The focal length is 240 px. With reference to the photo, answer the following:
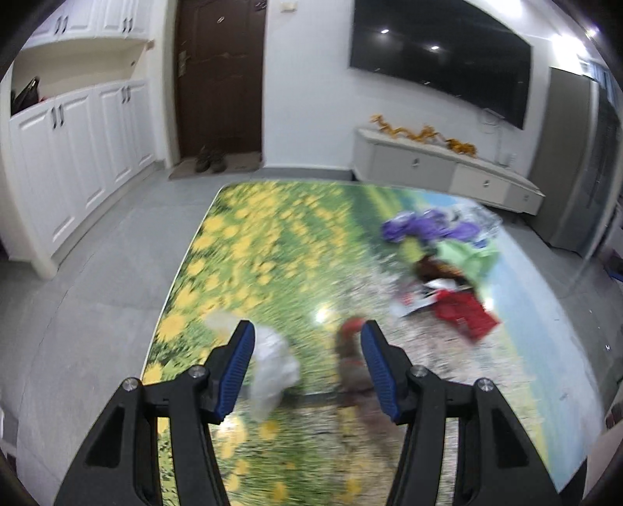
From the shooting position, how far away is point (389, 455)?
123 millimetres

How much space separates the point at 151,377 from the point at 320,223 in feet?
0.94

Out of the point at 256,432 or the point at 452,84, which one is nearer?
the point at 256,432

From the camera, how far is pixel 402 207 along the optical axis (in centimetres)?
39.9

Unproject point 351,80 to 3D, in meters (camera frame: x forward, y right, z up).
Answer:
(1.172, 0.275, 1.150)

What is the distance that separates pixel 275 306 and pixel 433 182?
4.941 ft

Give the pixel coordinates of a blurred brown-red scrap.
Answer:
(350, 361)

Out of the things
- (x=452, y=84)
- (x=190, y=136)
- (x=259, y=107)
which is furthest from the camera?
(x=190, y=136)

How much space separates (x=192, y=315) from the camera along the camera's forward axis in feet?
0.69

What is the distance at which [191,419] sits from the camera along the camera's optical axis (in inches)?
2.06

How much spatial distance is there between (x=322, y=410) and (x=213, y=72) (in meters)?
2.43

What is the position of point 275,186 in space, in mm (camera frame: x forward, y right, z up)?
(427, -62, 141)

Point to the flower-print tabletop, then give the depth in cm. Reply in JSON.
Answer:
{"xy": [252, 249], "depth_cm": 28.9}

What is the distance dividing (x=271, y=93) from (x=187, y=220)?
956 millimetres

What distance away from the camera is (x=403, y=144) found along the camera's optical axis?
118.7 centimetres

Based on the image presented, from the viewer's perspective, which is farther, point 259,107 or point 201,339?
point 259,107

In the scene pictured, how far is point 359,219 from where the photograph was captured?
0.35m

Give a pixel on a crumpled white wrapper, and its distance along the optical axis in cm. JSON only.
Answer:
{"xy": [272, 366], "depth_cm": 15.4}

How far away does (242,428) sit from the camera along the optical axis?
0.452 feet

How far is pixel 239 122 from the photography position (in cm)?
186.9
